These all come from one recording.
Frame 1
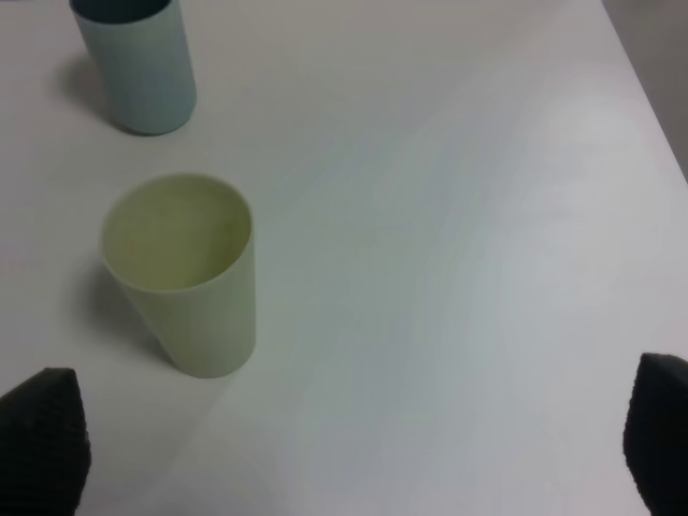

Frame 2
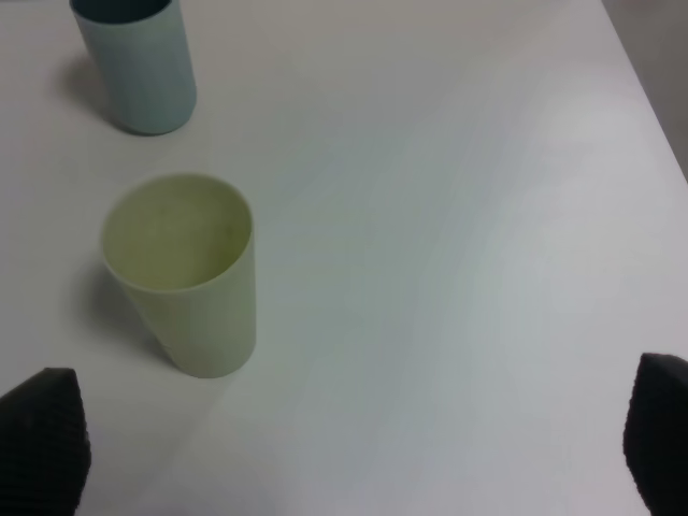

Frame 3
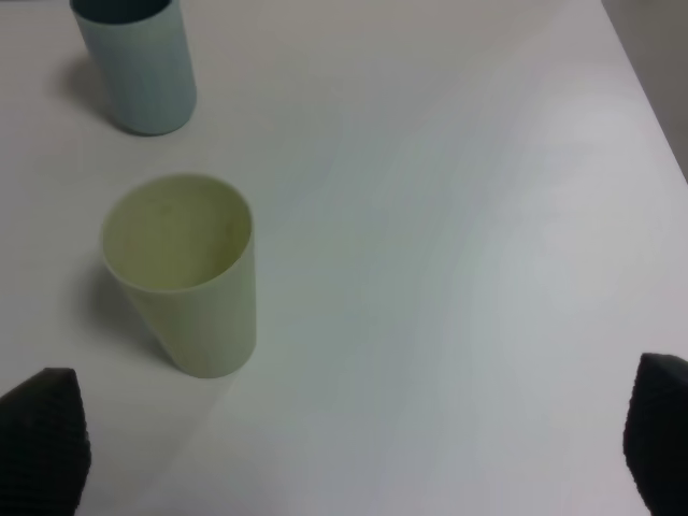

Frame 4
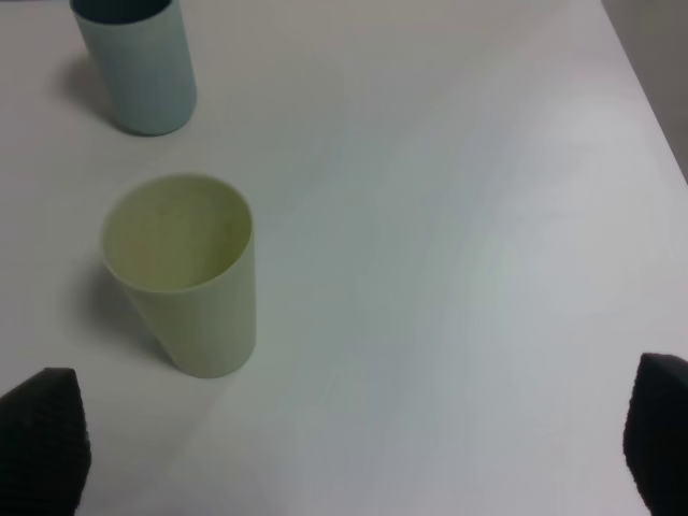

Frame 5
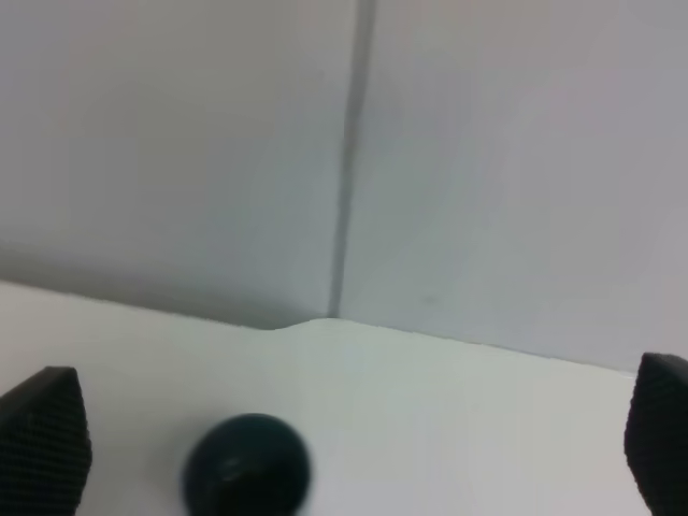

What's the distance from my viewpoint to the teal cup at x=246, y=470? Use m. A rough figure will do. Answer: 0.38 m.
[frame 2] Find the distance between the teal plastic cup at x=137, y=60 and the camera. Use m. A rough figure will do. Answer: 0.45 m.
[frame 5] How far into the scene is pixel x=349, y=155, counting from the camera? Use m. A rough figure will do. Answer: 0.42 m.
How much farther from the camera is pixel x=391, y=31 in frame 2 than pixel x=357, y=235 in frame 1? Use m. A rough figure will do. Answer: 0.14 m.
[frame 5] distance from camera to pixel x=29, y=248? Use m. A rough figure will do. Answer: 0.55 m.
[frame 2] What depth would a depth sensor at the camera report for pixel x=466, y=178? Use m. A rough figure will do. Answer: 0.51 m.
